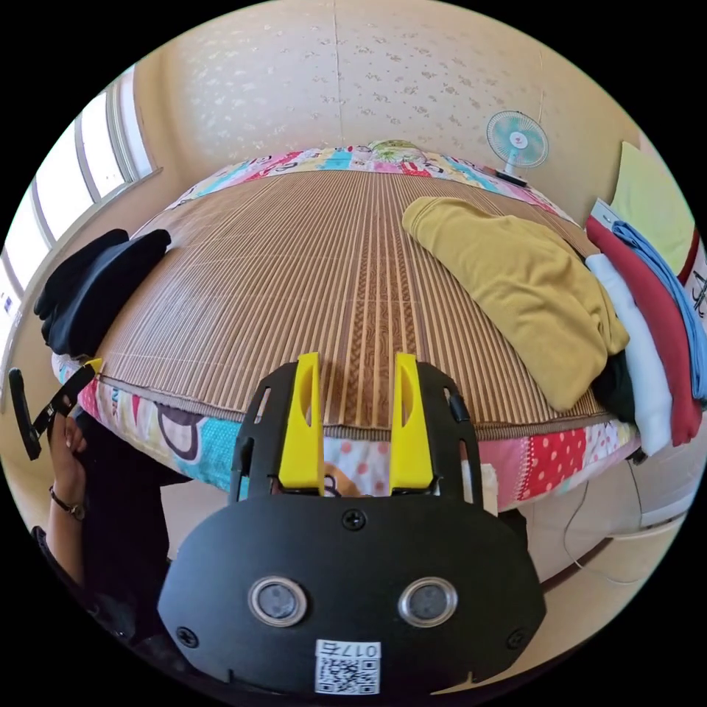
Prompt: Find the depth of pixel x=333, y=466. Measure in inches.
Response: 6.3 in

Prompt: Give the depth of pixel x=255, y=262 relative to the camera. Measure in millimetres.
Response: 289 mm

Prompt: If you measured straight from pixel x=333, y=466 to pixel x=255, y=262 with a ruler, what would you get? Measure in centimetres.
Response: 31.2 cm

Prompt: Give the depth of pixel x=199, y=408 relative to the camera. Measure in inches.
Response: 6.8 in

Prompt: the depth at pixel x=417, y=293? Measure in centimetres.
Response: 24.9 cm

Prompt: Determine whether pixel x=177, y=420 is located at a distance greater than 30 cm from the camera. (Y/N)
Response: N

